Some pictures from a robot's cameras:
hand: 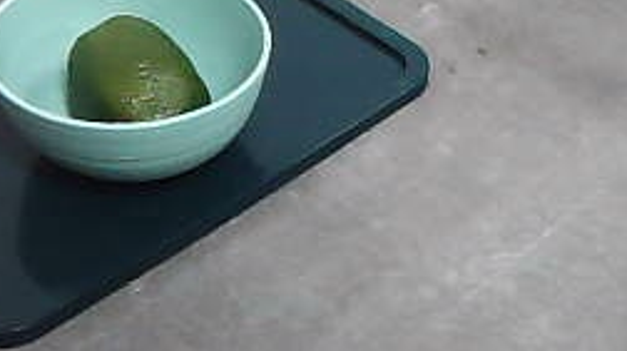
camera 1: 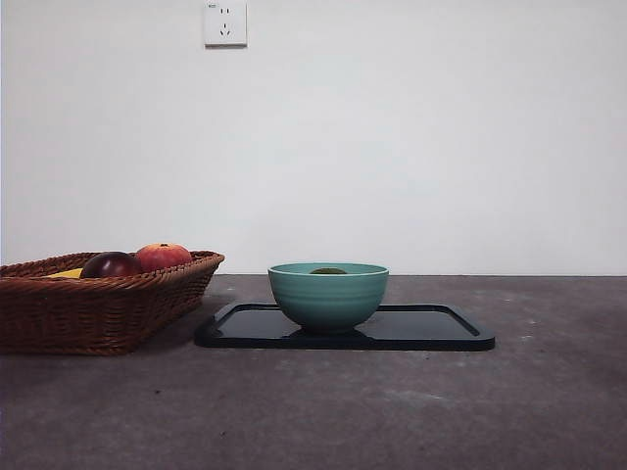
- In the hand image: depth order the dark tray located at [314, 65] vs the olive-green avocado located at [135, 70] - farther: The dark tray.
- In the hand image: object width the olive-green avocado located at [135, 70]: 0.054m.
